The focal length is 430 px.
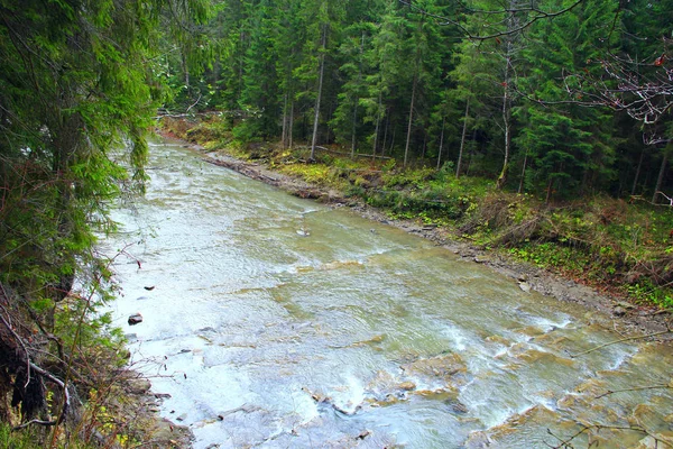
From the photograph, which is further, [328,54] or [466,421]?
[328,54]

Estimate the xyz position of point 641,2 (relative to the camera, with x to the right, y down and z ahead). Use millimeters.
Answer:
(9763, -7102, 13797)

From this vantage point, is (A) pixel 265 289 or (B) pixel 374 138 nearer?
(A) pixel 265 289

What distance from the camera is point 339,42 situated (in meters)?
28.0

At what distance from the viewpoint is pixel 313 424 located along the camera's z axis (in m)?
6.93

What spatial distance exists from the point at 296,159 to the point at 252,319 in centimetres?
1948

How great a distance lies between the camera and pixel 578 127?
16.9 meters

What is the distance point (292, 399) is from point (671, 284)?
38.4ft

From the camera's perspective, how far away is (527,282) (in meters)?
14.1

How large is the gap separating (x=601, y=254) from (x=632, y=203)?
4.68m

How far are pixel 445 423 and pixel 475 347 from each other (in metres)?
2.81

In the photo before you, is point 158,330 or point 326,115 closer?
point 158,330

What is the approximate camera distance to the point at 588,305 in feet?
41.5

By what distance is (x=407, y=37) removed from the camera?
80.4ft

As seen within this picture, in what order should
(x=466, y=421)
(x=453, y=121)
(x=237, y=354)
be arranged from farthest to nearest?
1. (x=453, y=121)
2. (x=237, y=354)
3. (x=466, y=421)

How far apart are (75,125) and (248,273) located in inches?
328

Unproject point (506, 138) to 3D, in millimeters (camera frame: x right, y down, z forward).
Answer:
(7793, -3935, 19734)

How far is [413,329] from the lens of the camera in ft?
33.6

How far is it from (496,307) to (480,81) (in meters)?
12.5

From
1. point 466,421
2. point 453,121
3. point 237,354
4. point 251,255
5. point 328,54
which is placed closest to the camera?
point 466,421

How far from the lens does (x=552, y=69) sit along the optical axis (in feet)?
54.7

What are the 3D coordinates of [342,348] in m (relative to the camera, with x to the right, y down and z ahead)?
(0.13, 2.65, 9.20)

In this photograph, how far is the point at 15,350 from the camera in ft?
11.7
